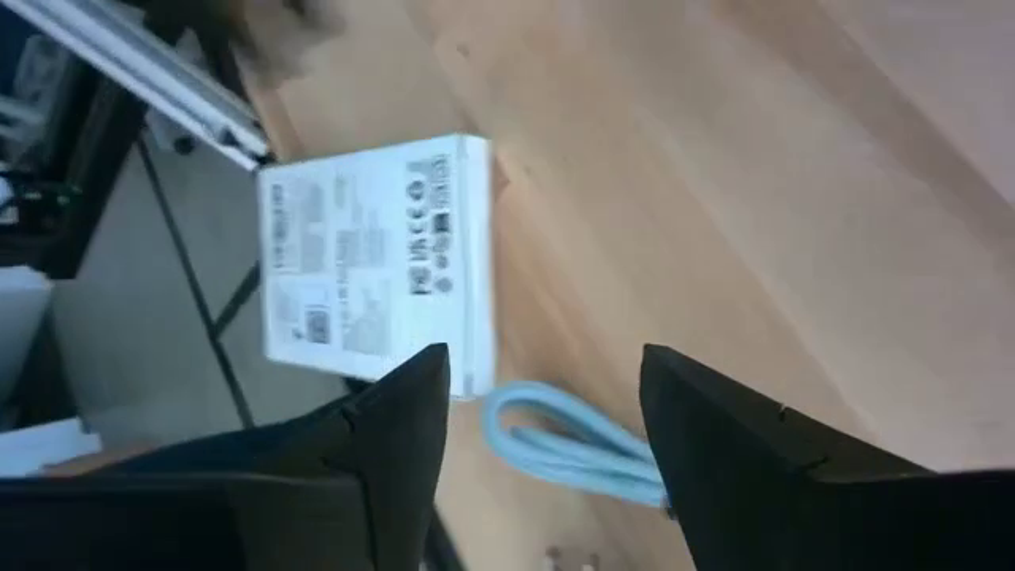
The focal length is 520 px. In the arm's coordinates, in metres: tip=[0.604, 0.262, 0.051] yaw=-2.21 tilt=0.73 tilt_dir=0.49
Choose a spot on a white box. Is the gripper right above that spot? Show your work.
White box: pixel (375, 214)
Spot straight below the gripper: (648, 343)
Gap right in the picture ≈ -0.094 m
Gap up in the picture ≈ 0.038 m
Picture right, in the arm's axes = (cos(yaw), sin(yaw)) = (cos(-2.21), sin(-2.21)) = (-0.597, -0.803)
Picture up, in the arm's axes = (-sin(yaw), cos(yaw)) = (0.803, -0.597)
Move = gap right × picture right + gap up × picture up = -0.094 × (-0.597, -0.803) + 0.038 × (0.803, -0.597) = (0.087, 0.053) m
Goal = tip + move = (0.604, 0.262) + (0.087, 0.053) = (0.691, 0.315) m
Length of the move = √(0.087² + 0.053²) = 0.102 m
Lined up (within 0.02 m)? 0.102 ≥ 0.02, so no
